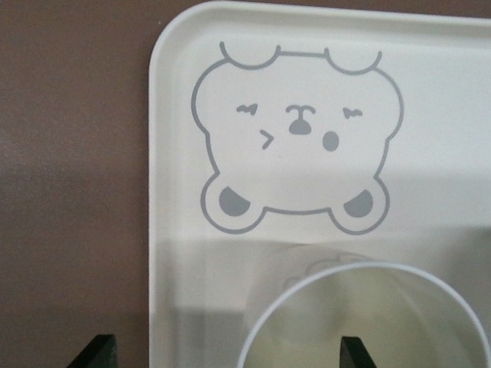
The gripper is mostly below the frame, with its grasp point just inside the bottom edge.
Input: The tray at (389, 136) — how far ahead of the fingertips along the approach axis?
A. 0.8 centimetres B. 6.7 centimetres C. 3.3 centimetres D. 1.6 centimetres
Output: C. 3.3 centimetres
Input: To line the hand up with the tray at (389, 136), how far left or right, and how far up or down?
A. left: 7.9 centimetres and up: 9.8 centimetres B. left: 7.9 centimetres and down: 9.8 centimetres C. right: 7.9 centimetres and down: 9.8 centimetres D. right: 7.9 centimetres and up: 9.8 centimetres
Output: D. right: 7.9 centimetres and up: 9.8 centimetres
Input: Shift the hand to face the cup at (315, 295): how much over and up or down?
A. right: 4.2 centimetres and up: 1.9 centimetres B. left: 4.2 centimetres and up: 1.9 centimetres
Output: A. right: 4.2 centimetres and up: 1.9 centimetres
